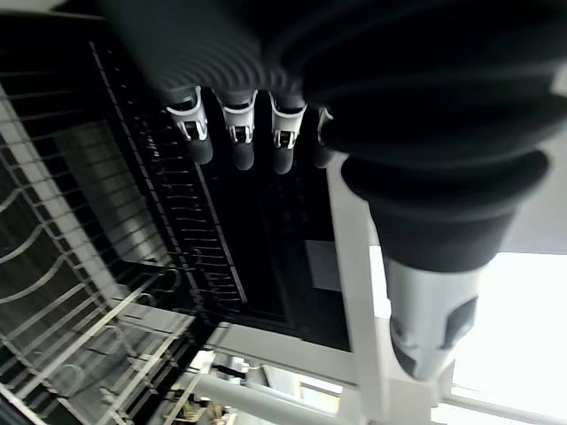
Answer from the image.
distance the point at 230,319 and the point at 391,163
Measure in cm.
56.8 centimetres
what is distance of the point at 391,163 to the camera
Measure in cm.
5.6 centimetres
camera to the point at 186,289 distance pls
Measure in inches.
22.3 inches
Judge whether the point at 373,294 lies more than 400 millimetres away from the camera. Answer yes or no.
No
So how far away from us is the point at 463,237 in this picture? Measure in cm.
6.1 centimetres
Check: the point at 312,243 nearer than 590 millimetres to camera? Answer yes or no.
Yes
